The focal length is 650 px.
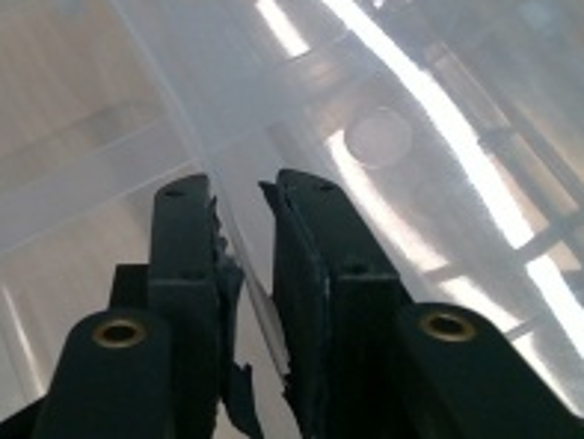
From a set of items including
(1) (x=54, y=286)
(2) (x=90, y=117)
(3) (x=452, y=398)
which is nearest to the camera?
(3) (x=452, y=398)

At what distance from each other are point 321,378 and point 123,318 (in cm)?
2.5

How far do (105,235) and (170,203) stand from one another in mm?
219

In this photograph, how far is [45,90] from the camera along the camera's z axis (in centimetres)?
33.2

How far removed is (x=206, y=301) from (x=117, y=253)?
237 mm

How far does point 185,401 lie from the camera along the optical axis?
0.08m

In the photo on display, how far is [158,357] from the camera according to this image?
64 millimetres

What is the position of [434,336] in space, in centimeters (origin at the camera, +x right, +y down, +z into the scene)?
(1.4, 1.2, 7.1)

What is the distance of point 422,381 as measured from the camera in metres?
0.07

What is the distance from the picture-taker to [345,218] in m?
0.09

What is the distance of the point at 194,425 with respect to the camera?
0.254 ft

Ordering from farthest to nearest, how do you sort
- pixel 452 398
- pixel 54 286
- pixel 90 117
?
pixel 90 117
pixel 54 286
pixel 452 398

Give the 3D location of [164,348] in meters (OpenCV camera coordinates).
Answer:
(-0.013, 0.013, 0.066)

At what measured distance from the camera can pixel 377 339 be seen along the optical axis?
0.258ft

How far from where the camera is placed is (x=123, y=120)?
1.087 ft

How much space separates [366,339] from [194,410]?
0.86 inches

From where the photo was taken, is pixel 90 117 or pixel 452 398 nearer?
pixel 452 398

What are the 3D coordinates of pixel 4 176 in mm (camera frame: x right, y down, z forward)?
(-148, -22, 314)

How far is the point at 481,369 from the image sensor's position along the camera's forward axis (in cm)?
6.7
